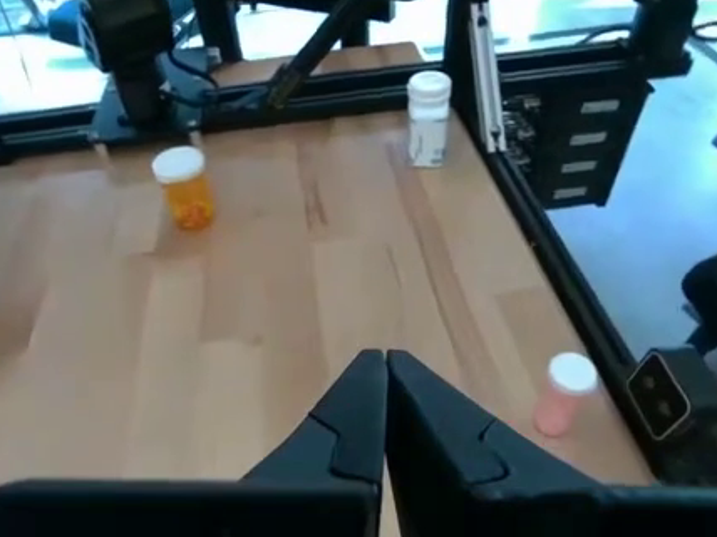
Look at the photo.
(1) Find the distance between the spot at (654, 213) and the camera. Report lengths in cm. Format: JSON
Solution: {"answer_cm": 171.6}
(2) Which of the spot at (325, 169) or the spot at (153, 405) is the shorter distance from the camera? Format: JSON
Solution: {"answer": "spot at (153, 405)"}
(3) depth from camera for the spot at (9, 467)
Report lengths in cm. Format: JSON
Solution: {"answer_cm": 34.7}
